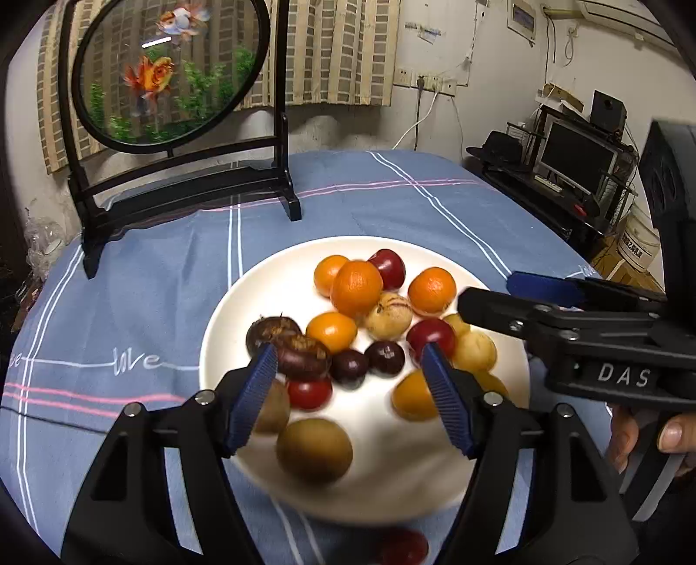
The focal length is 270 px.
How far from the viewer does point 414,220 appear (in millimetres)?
367

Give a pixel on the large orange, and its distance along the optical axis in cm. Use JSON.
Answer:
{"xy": [356, 287], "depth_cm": 19.9}

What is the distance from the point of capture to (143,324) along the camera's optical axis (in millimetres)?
204

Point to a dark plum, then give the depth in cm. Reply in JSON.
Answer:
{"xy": [384, 357], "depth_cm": 18.1}

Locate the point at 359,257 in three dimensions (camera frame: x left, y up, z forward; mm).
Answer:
(-12, 19, 275)

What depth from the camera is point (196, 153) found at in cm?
31.1

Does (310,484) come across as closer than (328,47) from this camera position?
Yes

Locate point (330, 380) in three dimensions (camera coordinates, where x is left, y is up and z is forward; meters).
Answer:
(0.012, -0.075, 0.180)

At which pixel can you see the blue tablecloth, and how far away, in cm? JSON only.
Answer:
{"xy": [144, 304], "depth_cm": 22.3}

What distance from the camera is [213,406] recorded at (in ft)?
0.227

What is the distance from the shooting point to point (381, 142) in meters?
1.047

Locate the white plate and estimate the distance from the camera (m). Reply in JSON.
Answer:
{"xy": [243, 304], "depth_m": 0.215}

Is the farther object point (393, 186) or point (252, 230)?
point (393, 186)

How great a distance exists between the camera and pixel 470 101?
1018mm

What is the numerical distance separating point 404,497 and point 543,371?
0.582 ft

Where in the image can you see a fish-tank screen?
(170,70)

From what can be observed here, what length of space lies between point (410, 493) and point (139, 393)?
21.5cm

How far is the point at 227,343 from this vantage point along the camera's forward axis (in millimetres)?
186

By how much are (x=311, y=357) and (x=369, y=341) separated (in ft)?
0.255

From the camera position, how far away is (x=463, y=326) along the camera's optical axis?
0.200 m

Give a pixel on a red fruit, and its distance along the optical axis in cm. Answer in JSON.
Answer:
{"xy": [389, 269], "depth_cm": 23.9}

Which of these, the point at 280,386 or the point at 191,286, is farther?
the point at 191,286

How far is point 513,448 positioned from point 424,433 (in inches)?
5.10
